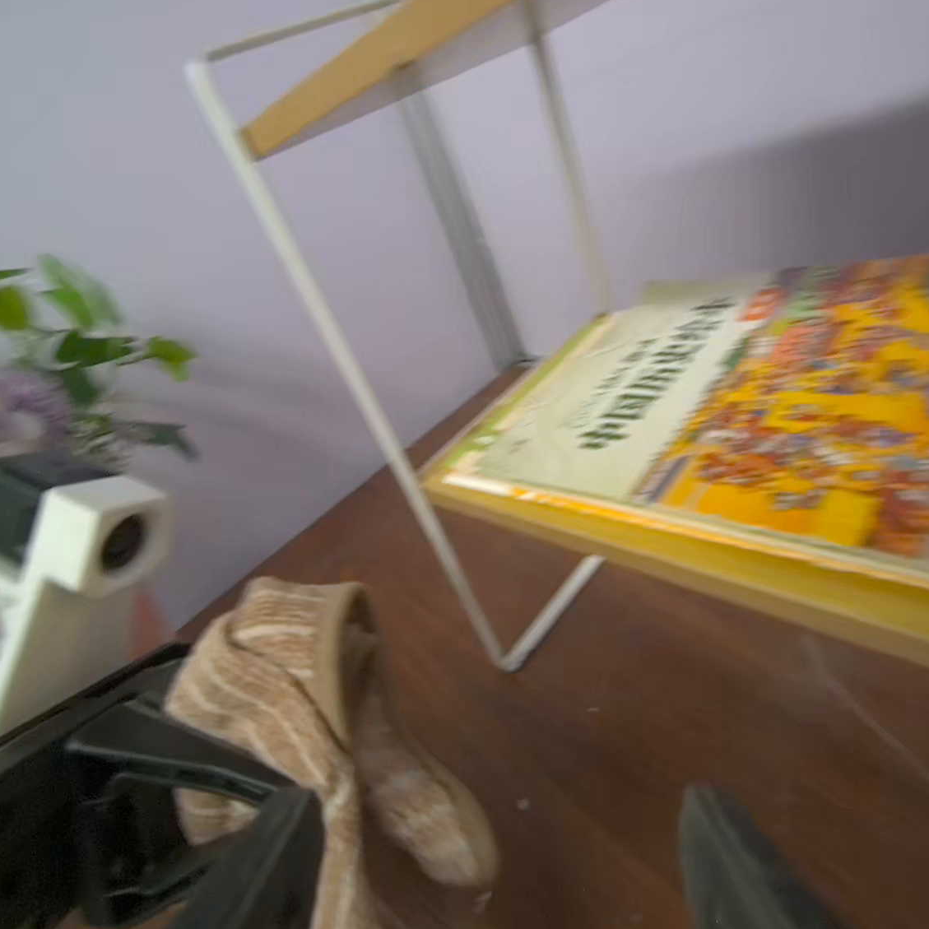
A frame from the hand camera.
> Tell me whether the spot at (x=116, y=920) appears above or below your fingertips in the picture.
Below
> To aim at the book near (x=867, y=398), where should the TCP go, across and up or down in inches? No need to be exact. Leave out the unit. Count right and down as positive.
(6, -1)
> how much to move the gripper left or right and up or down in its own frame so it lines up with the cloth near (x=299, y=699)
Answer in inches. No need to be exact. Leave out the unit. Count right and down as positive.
(-2, 2)
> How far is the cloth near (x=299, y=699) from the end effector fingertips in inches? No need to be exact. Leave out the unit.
4
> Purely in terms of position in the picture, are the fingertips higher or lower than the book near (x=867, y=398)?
Lower
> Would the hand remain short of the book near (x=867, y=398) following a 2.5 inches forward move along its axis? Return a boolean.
True
